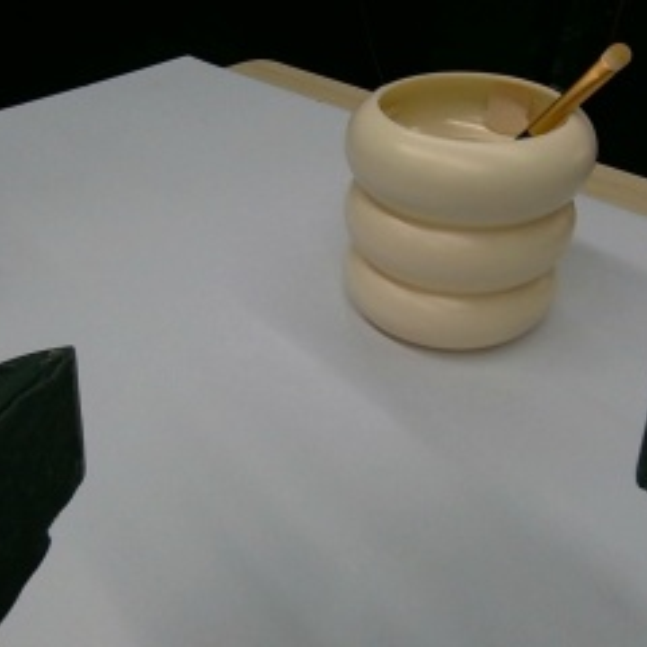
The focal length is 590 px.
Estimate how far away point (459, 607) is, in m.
0.185
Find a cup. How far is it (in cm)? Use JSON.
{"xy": [462, 192], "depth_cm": 21.4}
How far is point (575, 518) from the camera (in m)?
0.206
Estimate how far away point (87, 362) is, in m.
0.277
